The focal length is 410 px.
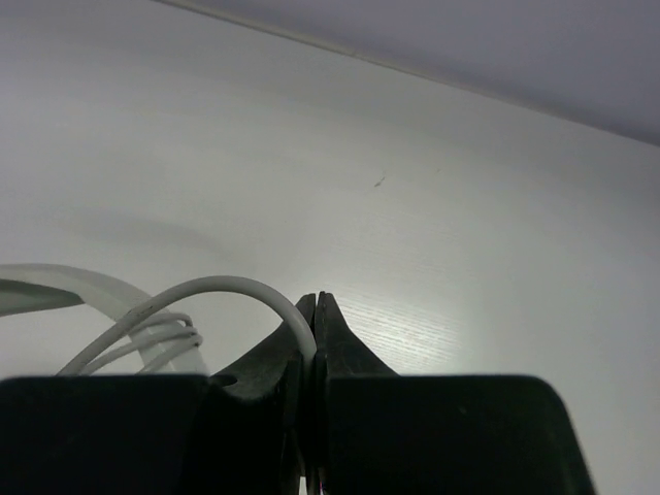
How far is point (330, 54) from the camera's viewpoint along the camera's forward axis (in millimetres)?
571

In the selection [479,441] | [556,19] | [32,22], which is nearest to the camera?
[479,441]

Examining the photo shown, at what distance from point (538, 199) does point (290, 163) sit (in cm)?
32.3

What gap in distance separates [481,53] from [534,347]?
38.3cm

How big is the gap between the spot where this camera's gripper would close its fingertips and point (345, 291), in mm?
296

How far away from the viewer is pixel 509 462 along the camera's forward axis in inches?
1.15

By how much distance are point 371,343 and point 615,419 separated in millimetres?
274

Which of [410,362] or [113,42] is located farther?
[113,42]

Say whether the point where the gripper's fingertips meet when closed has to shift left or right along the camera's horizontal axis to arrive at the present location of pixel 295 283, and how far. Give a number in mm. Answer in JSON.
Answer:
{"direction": "left", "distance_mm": 34}

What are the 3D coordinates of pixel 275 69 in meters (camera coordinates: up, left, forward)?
(0.243, 0.076, 0.546)

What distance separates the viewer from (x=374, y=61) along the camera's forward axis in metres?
0.579

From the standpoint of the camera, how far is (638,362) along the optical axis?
1.505ft

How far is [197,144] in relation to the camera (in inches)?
19.12

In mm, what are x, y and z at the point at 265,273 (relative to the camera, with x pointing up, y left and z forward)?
(-25, 71, 438)

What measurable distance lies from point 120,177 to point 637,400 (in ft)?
2.049

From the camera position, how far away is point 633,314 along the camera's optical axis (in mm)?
481

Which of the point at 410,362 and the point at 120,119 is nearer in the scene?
the point at 410,362

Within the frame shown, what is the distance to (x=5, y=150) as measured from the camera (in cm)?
44.8

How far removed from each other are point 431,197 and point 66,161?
1.399 ft

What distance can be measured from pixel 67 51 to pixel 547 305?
0.666 m

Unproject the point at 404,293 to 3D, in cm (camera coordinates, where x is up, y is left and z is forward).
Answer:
(-4.7, -8.1, 45.2)

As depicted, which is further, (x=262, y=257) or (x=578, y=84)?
(x=578, y=84)

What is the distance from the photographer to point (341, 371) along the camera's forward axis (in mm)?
79

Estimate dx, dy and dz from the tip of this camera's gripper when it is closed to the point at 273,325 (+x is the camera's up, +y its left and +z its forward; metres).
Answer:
(-0.058, 0.055, 0.270)

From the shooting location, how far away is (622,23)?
1.522 feet

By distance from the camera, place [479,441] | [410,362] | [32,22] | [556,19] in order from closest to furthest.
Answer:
1. [479,441]
2. [410,362]
3. [556,19]
4. [32,22]

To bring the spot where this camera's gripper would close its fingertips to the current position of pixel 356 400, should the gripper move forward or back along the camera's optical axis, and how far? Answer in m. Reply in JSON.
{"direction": "back", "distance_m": 0.117}
